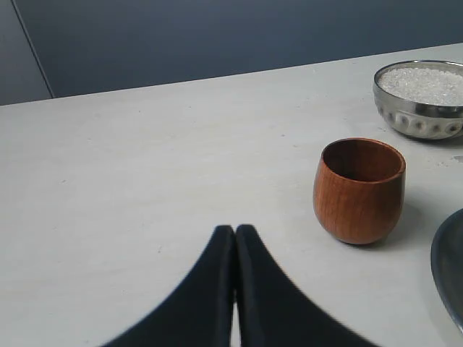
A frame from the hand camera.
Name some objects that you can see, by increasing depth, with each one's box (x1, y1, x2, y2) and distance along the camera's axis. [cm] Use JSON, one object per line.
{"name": "brown cup", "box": [313, 138, 406, 244], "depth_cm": 28.0}
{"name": "dark gray plate", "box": [431, 209, 463, 333], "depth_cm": 29.4}
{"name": "silver metal bowl", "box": [373, 60, 463, 140], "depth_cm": 40.6}
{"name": "white rice", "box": [378, 68, 463, 106], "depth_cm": 46.4}

